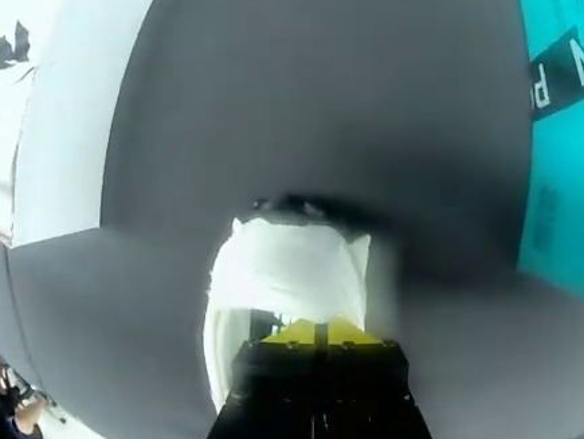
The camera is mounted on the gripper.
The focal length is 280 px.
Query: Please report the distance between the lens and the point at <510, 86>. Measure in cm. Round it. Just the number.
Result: 16
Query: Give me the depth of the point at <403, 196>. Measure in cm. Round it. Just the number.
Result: 18
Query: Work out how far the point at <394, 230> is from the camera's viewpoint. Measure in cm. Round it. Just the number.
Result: 19
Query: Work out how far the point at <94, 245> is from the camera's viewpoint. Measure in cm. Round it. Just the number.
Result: 22
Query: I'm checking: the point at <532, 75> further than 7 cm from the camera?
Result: yes
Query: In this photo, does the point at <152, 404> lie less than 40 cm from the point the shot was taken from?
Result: yes
